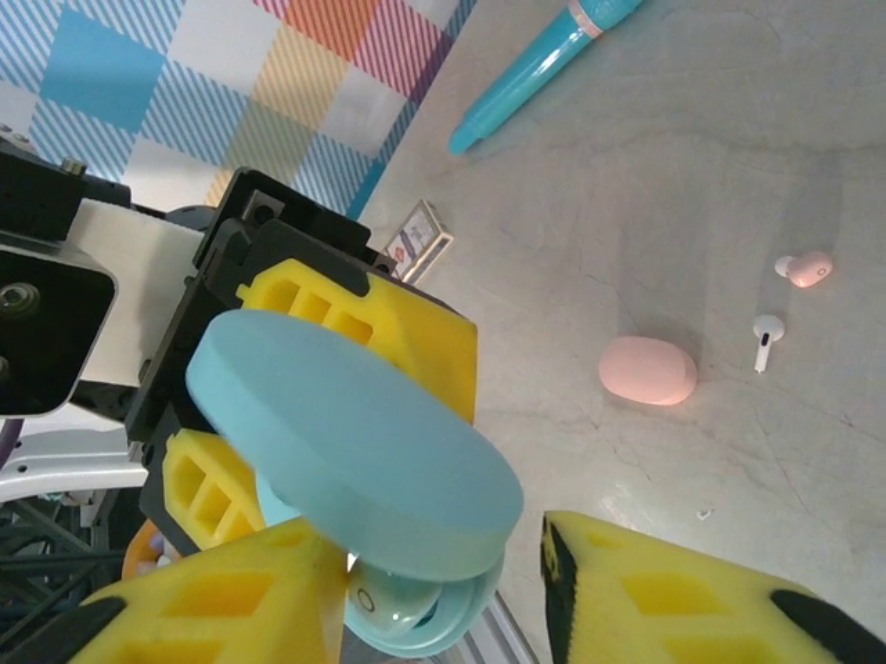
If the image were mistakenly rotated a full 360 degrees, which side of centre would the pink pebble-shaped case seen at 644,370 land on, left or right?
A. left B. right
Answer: B
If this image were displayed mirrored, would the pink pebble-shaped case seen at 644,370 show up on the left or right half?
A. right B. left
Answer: B
